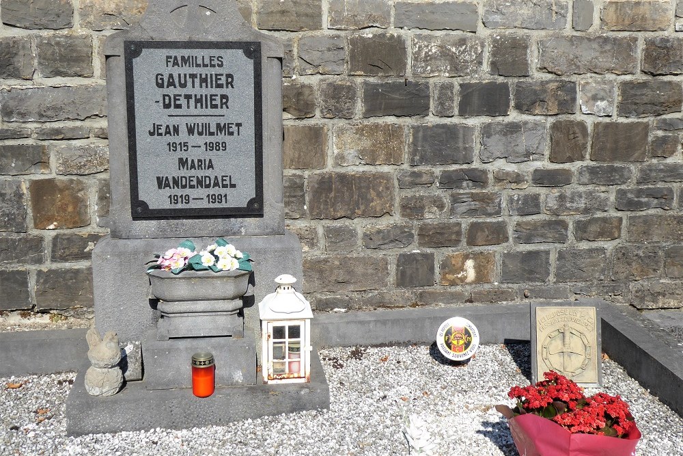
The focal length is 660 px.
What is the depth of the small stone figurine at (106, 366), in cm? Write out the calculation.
Edges: (107, 332), (105, 396)
Real size ~ 34.1 cm
Apparent size = sqrt((107 - 105)**2 + (396 - 332)**2) = 64 px
Distance = focal length * real size / apparent size = 660 * 34.1 / 64 = 351.7 cm
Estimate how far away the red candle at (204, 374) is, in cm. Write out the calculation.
Edges: (203, 352), (203, 398)
Real size ~ 24.5 cm
Apparent size = 398 - 352 = 46 px
Distance = focal length * real size / apparent size = 660 * 24.5 / 46 = 351.5 cm
